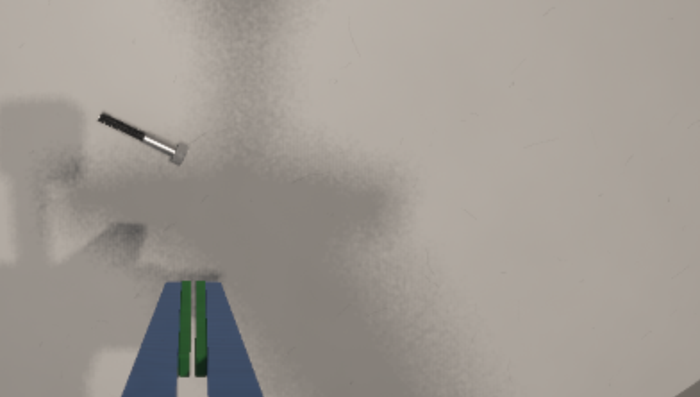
**Work out how far point 395,256 is from the camera's viewpoint.**
Along the camera's viewing axis, point 395,256 is 28.9 centimetres out.

**Judging from the image, how far is the bolt near 147,138 from point 424,38?**
The bolt near 147,138 and point 424,38 sit about 11.9 centimetres from each other.

**Estimate depth: point 493,9.**
The range from the camera to point 493,9 is 26.0 centimetres.

**is the camera less than 50 centimetres away from point 24,79**
yes

